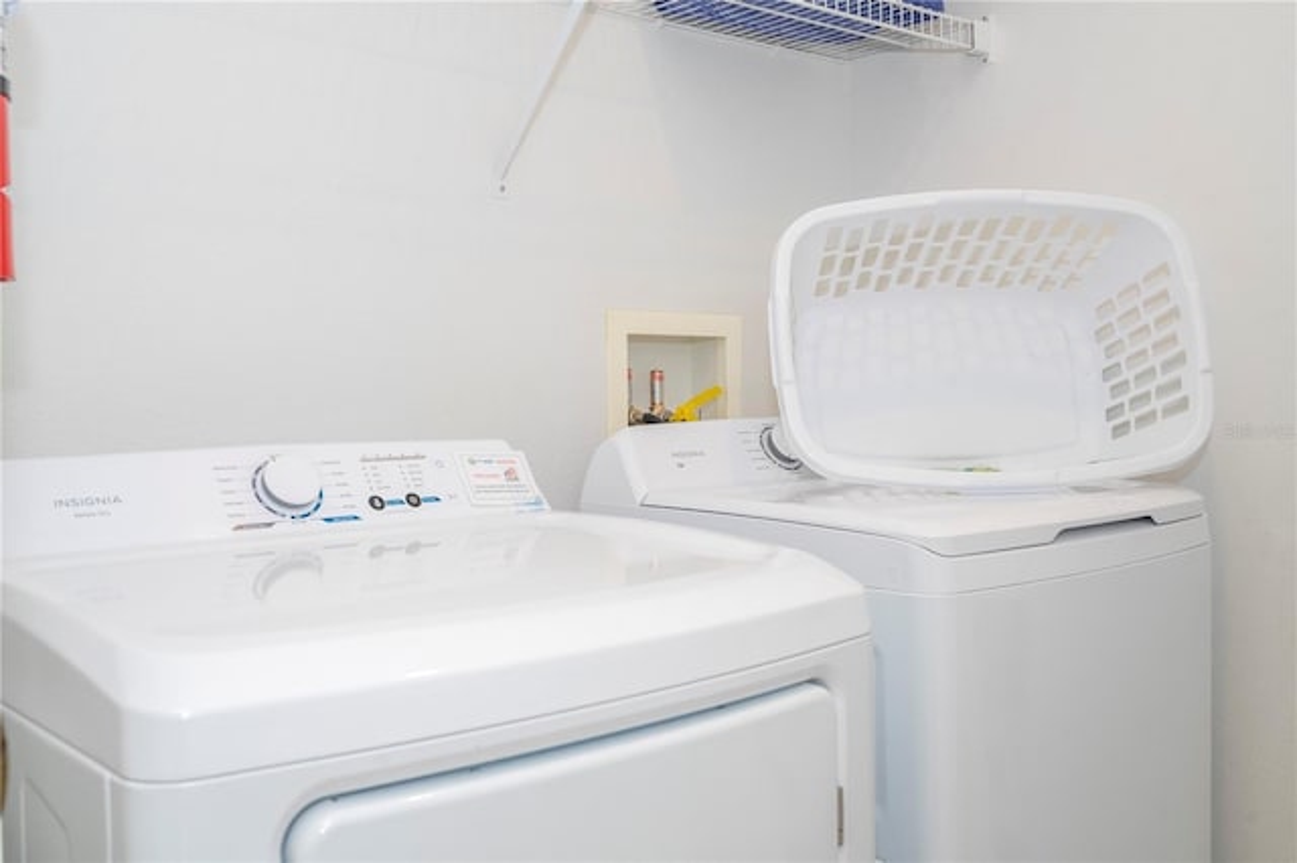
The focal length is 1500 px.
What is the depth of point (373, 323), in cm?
208.3
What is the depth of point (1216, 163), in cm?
207.9
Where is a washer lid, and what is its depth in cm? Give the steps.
Position in the image: (939, 511)
Edge pixels: (643, 503), (1198, 511)
Size in pixels = √((1198 - 643)² + (511 - 503)²) = 555 px
Real size ≈ 67.2 cm
Depth = focal length × real size / size in pixels = 1500 × 67.2 / 555 = 181.6 cm
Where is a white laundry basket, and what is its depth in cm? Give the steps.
Position in the image: (989, 341)
Edge pixels: (771, 333), (1204, 349)
Size in pixels = √((1204 - 771)² + (349 - 333)²) = 433 px
Real size ≈ 61.1 cm
Depth = focal length × real size / size in pixels = 1500 × 61.1 / 433 = 211.7 cm
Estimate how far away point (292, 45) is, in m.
2.012
